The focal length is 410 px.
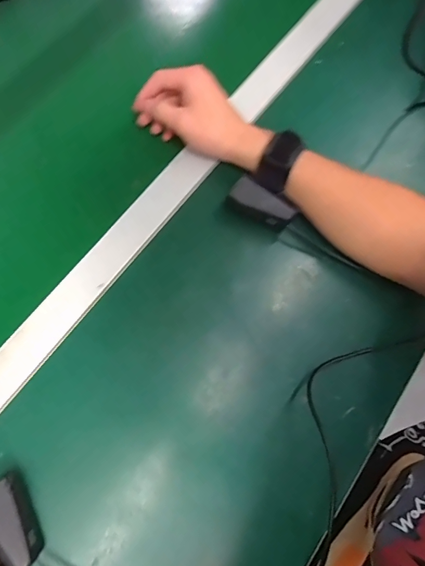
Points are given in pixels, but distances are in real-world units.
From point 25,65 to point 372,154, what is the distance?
48.7 cm

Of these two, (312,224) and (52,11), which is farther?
(52,11)

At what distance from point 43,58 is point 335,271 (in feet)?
1.62

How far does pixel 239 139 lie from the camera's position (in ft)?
1.40

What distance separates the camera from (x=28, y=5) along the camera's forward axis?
0.56m

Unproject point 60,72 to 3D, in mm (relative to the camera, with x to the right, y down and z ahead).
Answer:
(-216, -295, 582)

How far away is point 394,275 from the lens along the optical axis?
425 mm

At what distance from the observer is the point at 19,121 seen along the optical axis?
603mm

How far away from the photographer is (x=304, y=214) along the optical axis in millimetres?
447

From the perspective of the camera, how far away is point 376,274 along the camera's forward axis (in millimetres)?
437

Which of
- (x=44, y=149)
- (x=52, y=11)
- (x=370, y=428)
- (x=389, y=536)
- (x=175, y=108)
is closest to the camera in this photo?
(x=389, y=536)

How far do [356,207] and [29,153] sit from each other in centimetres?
48.6

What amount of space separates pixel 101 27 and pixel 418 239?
50.4cm

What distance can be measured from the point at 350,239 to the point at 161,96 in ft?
0.82

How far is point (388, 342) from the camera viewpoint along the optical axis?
1.393 feet

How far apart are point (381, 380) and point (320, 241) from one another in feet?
0.51

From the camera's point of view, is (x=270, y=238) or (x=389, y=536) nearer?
(x=389, y=536)

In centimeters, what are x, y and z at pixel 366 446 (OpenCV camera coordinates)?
(14.5, 15.6, 38.8)

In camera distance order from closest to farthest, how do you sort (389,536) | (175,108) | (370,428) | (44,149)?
1. (389,536)
2. (370,428)
3. (175,108)
4. (44,149)

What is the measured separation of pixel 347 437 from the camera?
386 millimetres

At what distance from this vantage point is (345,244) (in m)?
0.44

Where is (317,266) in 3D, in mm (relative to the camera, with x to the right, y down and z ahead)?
(110, -16, 445)

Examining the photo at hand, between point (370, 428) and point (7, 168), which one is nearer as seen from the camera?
point (370, 428)
